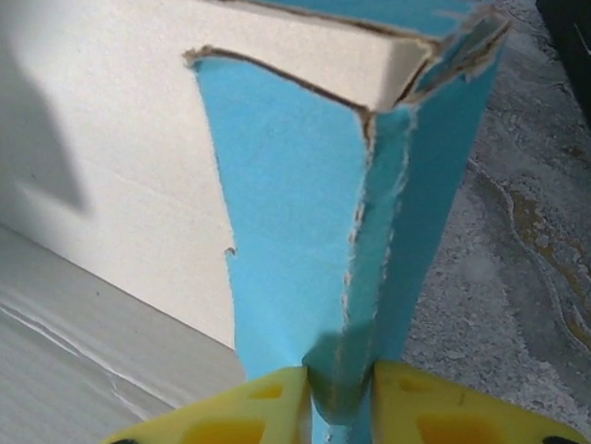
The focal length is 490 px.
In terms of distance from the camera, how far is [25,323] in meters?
0.185

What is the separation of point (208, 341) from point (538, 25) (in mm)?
227

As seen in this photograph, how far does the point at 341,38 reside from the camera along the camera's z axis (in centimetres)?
6.1

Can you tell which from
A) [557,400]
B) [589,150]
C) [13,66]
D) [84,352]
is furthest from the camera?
[589,150]

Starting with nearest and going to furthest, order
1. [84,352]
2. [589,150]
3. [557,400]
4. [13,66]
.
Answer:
[13,66]
[557,400]
[84,352]
[589,150]

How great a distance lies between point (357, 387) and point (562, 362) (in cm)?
10.4

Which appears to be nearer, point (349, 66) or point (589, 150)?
point (349, 66)

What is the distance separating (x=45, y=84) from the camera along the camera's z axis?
0.117 meters

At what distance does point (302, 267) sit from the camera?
0.261ft

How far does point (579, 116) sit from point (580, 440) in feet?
0.628

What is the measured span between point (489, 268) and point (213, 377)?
4.16 inches

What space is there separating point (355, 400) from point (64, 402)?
118 mm

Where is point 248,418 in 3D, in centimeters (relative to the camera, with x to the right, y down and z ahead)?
(-0.7, 2.9, 7.3)

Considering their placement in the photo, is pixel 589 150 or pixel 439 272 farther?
pixel 589 150

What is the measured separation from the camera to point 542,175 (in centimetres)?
19.6

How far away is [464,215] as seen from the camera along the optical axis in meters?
0.190

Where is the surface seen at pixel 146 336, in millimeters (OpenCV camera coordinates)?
(-52, 40, 178)

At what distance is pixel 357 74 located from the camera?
0.062m

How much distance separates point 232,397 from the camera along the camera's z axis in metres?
0.079

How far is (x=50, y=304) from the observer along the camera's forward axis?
7.40 inches

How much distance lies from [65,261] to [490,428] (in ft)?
0.573

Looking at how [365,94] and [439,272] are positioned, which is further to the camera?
[439,272]

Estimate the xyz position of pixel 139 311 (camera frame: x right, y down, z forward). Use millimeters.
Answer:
(-56, 32, 183)
